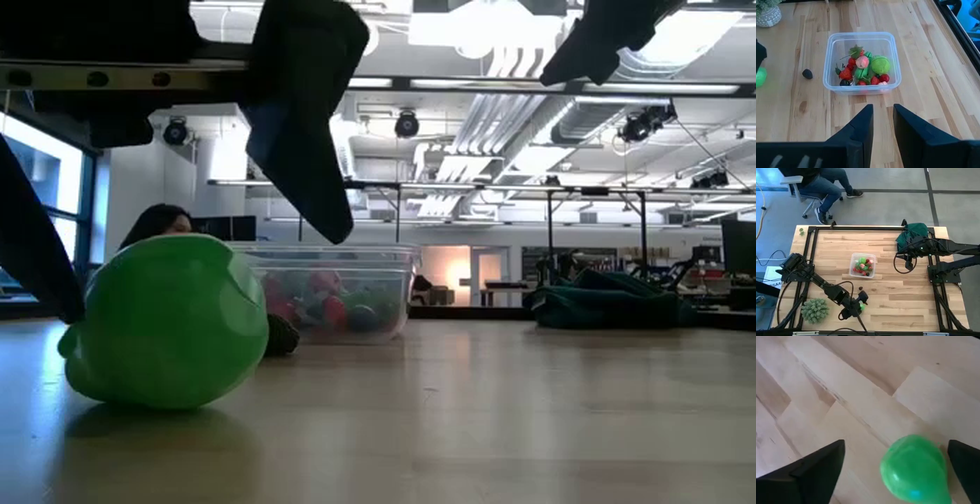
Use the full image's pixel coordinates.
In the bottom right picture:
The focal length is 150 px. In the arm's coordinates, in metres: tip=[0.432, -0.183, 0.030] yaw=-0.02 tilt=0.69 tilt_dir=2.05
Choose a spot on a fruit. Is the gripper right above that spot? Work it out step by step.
Fruit: at (915, 468)
Spot straight below the gripper: (900, 447)
Error right in the picture ~ 0.011 m
Error up in the picture ~ -0.014 m
Picture right, in the arm's axes = (cos(yaw), sin(yaw)) = (cos(-0.02), sin(-0.02)) = (1.000, -0.020)
Picture up, in the arm's axes = (-sin(yaw), cos(yaw)) = (0.020, 1.000)
Move = error right * picture right + error up * picture up = 0.011 * (1.000, -0.020) + (-0.014) * (0.020, 1.000) = (0.011, -0.014) m
Goal = tip + move = (0.432, -0.183) + (0.011, -0.014) = (0.443, -0.197) m
Length of the move = sqrt(0.011**2 + (-0.014)**2) = 0.018 m
Lined up (within 0.02 m)? 0.018 < 0.02, so yes
